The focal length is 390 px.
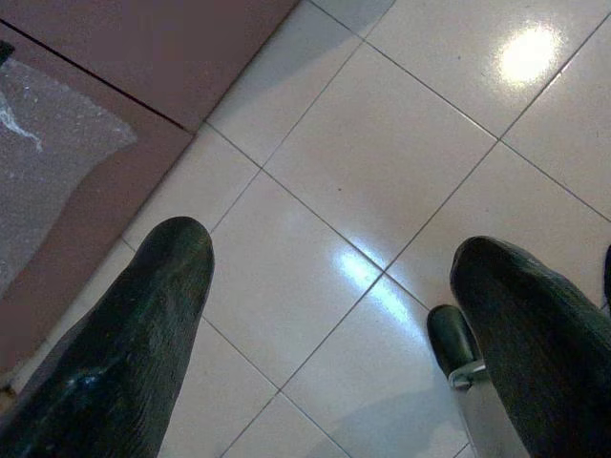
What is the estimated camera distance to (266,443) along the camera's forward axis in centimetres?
70.8

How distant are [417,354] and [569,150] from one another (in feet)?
1.363

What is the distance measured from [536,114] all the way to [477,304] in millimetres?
661

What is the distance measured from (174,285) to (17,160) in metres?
0.494

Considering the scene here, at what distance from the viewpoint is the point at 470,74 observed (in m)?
0.645

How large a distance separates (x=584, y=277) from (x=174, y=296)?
70.1 centimetres

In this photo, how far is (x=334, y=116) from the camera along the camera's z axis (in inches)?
27.40

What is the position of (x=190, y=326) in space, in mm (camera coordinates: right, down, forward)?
(-27, 23, 89)

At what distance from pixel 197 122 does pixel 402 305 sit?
499 mm

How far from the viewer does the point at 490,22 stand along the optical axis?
25.15 inches

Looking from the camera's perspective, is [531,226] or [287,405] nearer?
[531,226]

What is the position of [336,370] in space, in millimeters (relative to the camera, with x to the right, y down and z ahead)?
(55, 258, 683)

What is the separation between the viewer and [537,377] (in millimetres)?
68

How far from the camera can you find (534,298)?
0.071 metres

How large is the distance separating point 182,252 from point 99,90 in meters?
0.474

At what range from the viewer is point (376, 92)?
679 mm

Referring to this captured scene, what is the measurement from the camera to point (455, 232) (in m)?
0.644

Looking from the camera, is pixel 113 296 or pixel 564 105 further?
pixel 564 105

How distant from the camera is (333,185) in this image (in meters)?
0.695

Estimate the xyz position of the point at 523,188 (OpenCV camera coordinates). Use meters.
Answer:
(0.358, -0.062, 0.624)
